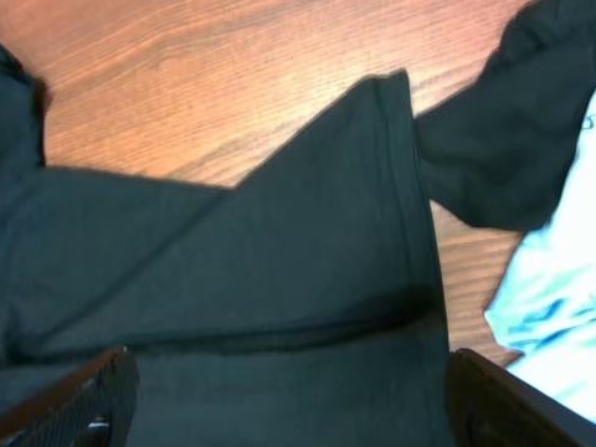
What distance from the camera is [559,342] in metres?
0.268

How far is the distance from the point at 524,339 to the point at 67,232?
38.2 cm

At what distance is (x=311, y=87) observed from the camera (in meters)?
0.310

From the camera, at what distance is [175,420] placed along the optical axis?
34.4cm

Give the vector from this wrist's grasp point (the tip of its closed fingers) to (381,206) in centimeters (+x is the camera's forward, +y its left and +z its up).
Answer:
(20.5, -6.4, 4.7)

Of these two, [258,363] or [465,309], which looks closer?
[465,309]

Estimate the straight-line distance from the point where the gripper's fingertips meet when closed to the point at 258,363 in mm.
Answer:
247

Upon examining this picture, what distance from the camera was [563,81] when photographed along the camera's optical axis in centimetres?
25.8

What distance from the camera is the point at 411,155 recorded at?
0.939ft

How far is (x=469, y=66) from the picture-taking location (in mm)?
284

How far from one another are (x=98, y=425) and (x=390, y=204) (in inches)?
9.84

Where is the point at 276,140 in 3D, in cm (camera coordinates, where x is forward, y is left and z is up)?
(31.8, 1.7, 6.5)

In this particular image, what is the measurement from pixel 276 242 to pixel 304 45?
15.5 cm

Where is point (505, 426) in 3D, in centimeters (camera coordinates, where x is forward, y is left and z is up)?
(7.1, -3.6, -3.5)

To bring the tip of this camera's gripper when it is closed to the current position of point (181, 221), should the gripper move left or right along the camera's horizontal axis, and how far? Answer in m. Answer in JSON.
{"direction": "left", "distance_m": 0.096}

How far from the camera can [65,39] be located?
35.7 cm

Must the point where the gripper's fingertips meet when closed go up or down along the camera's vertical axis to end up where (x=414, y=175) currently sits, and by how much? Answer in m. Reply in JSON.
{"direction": "up", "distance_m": 0.068}

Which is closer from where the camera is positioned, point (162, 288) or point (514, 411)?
point (514, 411)

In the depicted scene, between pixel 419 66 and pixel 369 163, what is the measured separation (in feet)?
0.256

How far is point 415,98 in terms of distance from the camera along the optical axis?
0.293m

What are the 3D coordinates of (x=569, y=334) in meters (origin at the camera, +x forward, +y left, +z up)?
(0.265, -0.178, -0.073)

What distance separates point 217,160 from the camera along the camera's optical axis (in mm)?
329

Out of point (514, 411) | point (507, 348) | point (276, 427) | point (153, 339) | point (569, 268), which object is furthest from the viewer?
point (153, 339)

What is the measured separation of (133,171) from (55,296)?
0.142 m

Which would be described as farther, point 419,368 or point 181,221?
point 181,221

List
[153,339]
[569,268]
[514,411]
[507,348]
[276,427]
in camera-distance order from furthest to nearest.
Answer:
[153,339] → [276,427] → [507,348] → [569,268] → [514,411]

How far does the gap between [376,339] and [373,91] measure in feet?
0.607
